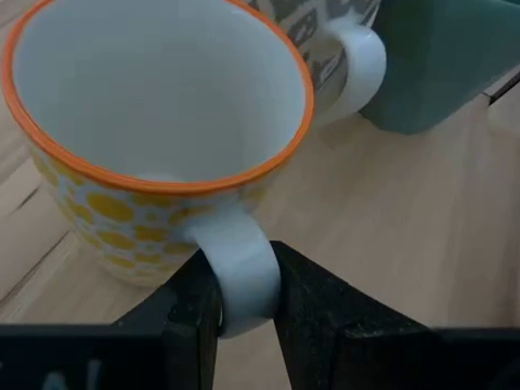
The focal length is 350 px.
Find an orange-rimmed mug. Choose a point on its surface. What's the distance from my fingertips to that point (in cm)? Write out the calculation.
Where the fingertips would meet: pixel (248, 259), depth ≈ 11.0 cm
Orange-rimmed mug: pixel (156, 88), depth ≈ 14.0 cm
Ahead = object depth - fingertip depth = 14.0 - 11.0 = 3.0 cm
Right of the fingertips ≈ -3.4 cm
Down from the fingertips ≈ -6.3 cm
Straight-line distance = √(ahead² + right² + down²) = √(3.0² + (-3.4)² + (-6.3)²) = 7.8 cm
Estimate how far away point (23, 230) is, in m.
0.225
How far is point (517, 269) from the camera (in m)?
0.257
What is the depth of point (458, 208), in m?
0.274
